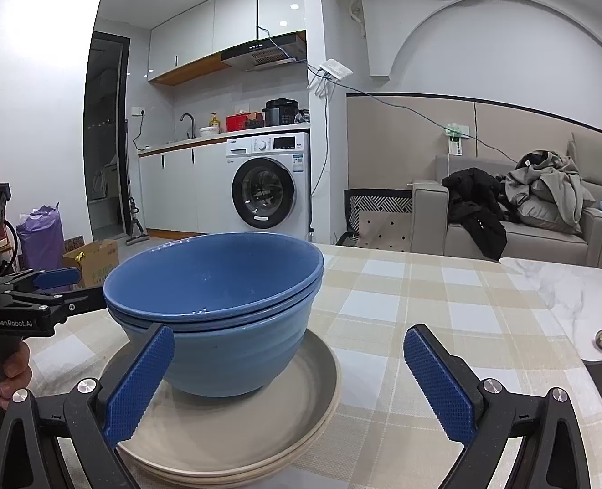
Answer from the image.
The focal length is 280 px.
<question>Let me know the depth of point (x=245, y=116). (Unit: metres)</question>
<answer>2.36</answer>
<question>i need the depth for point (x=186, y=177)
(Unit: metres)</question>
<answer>2.47</answer>
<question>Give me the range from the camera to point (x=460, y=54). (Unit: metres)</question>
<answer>1.69</answer>
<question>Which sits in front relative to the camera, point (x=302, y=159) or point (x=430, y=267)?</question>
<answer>point (x=430, y=267)</answer>
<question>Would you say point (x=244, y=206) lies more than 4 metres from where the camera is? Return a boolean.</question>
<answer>false</answer>
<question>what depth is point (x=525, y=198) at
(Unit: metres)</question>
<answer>1.39</answer>
